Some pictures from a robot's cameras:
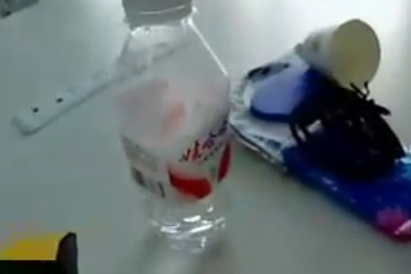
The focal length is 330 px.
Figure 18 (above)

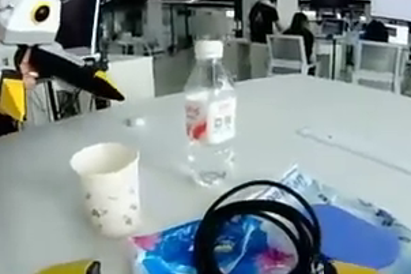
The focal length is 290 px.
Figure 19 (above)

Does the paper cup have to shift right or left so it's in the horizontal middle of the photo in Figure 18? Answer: Left
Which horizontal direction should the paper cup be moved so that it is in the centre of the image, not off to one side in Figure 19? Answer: Right
